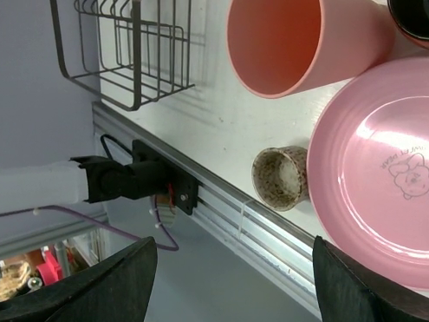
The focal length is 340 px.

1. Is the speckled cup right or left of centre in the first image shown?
right
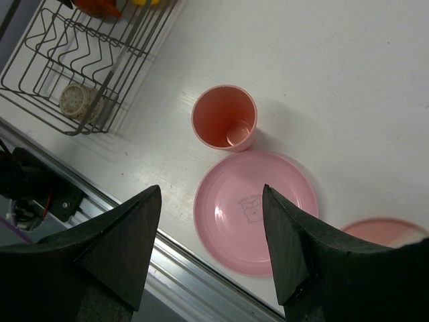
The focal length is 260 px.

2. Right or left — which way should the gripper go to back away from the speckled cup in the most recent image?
right
